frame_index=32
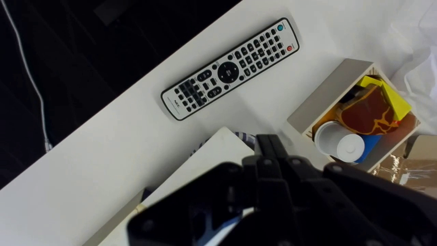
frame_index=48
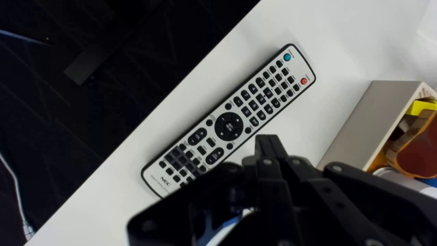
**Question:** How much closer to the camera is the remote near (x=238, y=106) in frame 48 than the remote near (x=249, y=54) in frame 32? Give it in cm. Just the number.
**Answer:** 9.3

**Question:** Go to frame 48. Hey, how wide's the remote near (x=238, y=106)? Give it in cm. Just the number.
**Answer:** 4.7

